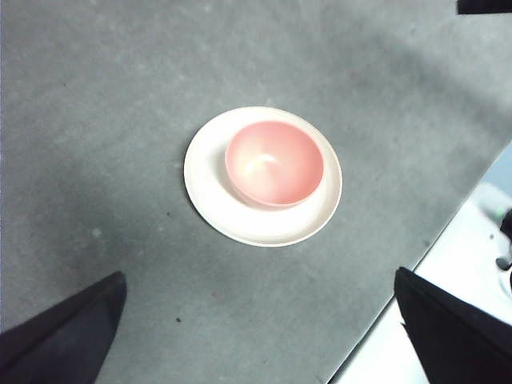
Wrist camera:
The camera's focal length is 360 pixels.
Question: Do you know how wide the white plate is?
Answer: Approximately 0.203 metres.

